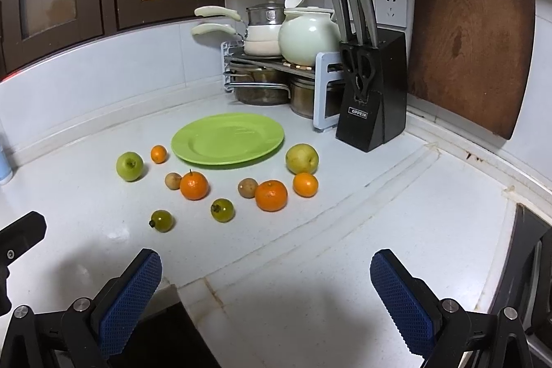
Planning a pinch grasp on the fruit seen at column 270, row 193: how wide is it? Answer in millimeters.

The fruit seen at column 270, row 193 is roughly 42mm across.

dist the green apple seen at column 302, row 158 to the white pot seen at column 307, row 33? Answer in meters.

The green apple seen at column 302, row 158 and the white pot seen at column 307, row 33 sit about 0.266m from each other.

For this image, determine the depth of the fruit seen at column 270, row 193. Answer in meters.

The camera is separated from the fruit seen at column 270, row 193 by 0.322m.

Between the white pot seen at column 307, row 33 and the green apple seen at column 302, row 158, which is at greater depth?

Checking the white pot seen at column 307, row 33 against the green apple seen at column 302, row 158, the farther from the camera turns out to be the white pot.

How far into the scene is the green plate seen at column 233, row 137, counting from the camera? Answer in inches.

The green plate seen at column 233, row 137 lies at roughly 20.1in from the camera.

